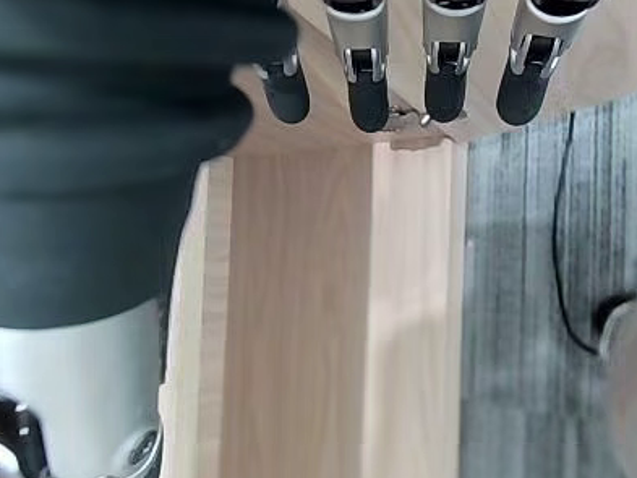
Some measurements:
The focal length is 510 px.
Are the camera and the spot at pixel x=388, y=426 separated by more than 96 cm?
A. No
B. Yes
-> A
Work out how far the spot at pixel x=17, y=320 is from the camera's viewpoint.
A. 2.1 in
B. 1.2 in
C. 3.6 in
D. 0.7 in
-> A
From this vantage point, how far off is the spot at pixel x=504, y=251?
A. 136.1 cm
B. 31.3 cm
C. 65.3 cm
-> C
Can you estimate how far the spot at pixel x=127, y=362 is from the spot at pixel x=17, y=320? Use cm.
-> 1.3 cm.
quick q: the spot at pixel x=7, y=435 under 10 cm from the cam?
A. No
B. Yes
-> B
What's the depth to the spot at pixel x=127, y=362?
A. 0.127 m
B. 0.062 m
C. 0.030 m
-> B
